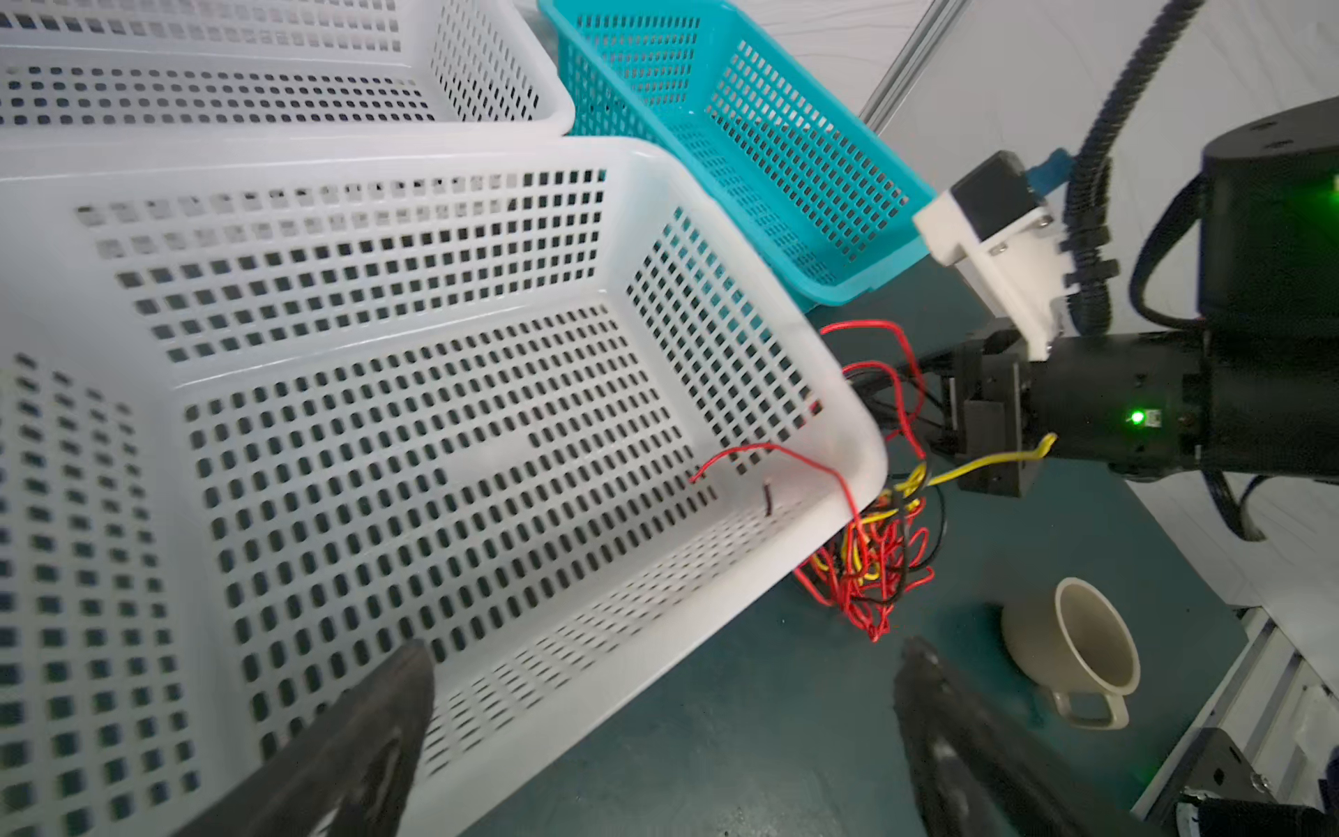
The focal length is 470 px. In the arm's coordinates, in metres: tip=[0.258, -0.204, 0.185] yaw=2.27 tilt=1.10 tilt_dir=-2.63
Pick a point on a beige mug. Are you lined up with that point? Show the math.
Beige mug: at (1053, 643)
Spot straight below the gripper: (579, 702)
Gap right in the image ≈ 0.324 m
Gap up in the image ≈ 0.039 m
Image right, in the arm's axes = (cos(yaw), sin(yaw)) = (cos(2.27), sin(2.27)) = (-0.644, 0.765)
Image up, in the arm's axes = (-sin(yaw), cos(yaw)) = (-0.765, -0.644)
Move = gap right · image right + gap up · image up = 0.324 · (-0.644, 0.765) + 0.039 · (-0.765, -0.644) = (-0.238, 0.223) m
New position = tip + move = (0.258, -0.204) + (-0.238, 0.223) = (0.020, 0.019) m
Length of the move = √((-0.238)² + 0.223²) = 0.326 m
Lined up (within 0.02 m)? 0.326 ≥ 0.02, so no
